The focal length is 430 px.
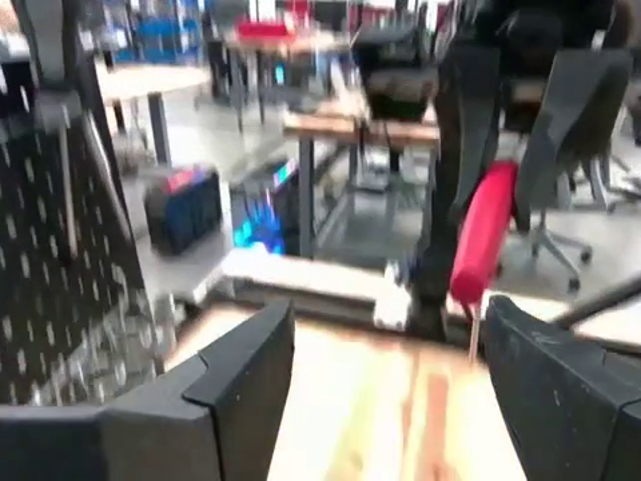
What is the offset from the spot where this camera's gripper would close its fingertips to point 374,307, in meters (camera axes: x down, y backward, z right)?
(0.096, -0.630, 0.076)

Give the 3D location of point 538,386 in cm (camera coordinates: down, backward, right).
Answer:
(2.7, -7.6, 4.0)

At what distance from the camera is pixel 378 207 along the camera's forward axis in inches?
111.25

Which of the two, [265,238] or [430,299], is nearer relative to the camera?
[430,299]

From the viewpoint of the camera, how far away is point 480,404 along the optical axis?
0.565m

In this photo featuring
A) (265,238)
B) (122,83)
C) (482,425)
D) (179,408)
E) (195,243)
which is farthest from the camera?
(122,83)

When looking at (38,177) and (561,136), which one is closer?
(561,136)

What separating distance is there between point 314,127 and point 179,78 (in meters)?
2.011

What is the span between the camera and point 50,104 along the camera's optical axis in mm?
250

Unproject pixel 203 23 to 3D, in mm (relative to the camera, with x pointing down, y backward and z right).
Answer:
(-2387, -4860, -1274)

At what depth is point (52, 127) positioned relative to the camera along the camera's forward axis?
0.261m

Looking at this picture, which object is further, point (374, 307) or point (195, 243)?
point (195, 243)

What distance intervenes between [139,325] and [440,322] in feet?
1.518

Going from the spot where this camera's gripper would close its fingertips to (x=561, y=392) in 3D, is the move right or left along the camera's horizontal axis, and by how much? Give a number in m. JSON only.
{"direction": "right", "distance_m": 0.022}

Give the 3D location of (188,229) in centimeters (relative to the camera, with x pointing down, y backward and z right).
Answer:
(-6.4, -253.3, -74.4)

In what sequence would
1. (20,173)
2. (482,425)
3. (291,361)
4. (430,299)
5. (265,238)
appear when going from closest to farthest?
(291,361), (20,173), (482,425), (430,299), (265,238)

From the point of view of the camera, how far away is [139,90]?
2.915m

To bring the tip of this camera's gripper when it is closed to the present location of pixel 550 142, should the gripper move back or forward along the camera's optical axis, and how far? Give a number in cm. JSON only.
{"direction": "forward", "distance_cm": 6.8}

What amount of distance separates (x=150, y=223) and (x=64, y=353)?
225.8 cm

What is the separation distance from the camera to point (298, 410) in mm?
559

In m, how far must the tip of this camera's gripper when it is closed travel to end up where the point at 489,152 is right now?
0.117

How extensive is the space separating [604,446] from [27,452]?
0.230ft

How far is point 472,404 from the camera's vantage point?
566mm

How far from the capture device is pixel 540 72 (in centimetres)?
20.4

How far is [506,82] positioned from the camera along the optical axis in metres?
0.212

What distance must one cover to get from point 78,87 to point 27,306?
0.434 feet

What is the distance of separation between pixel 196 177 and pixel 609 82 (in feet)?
8.466
